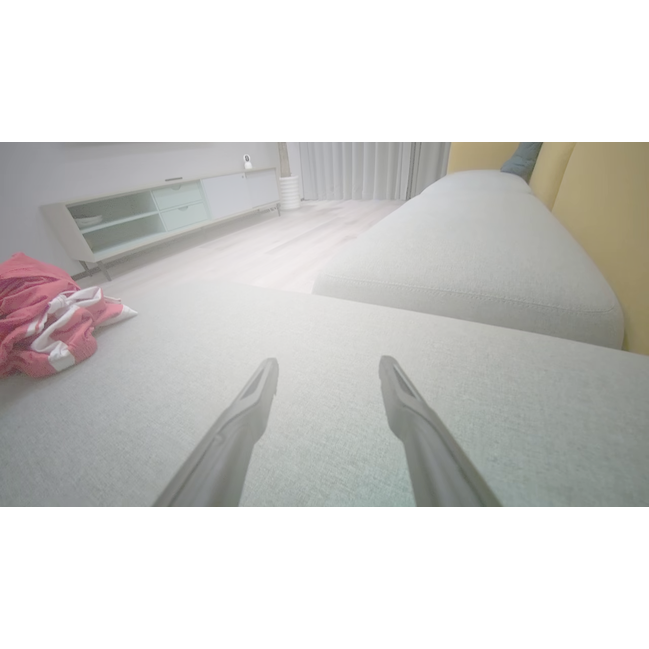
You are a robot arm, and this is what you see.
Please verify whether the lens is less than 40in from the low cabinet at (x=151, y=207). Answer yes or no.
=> no
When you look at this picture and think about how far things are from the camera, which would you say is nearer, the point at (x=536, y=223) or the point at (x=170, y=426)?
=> the point at (x=170, y=426)
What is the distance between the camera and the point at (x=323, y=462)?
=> 6.1in
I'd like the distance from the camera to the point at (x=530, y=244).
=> 19.8in
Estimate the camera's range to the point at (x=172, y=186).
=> 72.2in
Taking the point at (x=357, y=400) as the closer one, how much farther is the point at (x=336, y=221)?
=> 89.0in
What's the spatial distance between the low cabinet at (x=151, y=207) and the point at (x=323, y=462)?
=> 91.9in
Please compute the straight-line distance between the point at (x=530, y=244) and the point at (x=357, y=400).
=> 22.2in
